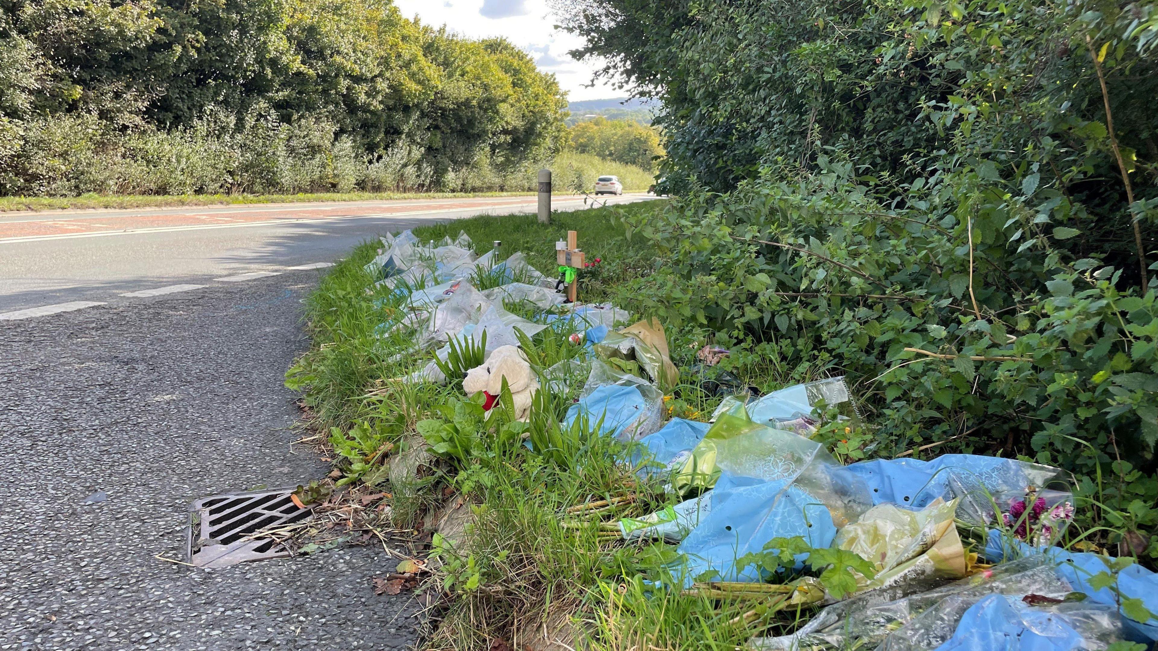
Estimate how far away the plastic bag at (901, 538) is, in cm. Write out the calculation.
Edge pixels: (835, 543), (955, 527)
Physical size ≈ 28.5 cm
Size in pixels = √((955 - 835)² + (543 - 527)²) = 121 px
Focal length ≈ 710 px
Depth = focal length · physical size / size in pixels = 710 · 28.5 / 121 = 167.2 cm
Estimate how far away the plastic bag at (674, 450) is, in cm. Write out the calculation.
Edge pixels: (638, 474), (710, 425)
Physical size ≈ 30.0 cm
Size in pixels = √((710 - 638)² + (474 - 425)²) = 87 px
Depth = focal length · physical size / size in pixels = 710 · 30.0 / 87 = 244.8 cm
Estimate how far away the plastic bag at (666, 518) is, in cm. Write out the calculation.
Edge pixels: (622, 536), (710, 507)
Physical size ≈ 26.0 cm
Size in pixels = √((710 - 622)² + (536 - 507)²) = 93 px
Depth = focal length · physical size / size in pixels = 710 · 26.0 / 93 = 198.5 cm
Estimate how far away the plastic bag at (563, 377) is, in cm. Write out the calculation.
Edge pixels: (541, 372), (589, 372)
Physical size ≈ 20.1 cm
Size in pixels = 589 - 541 = 48 px
Depth = focal length · physical size / size in pixels = 710 · 20.1 / 48 = 297.3 cm
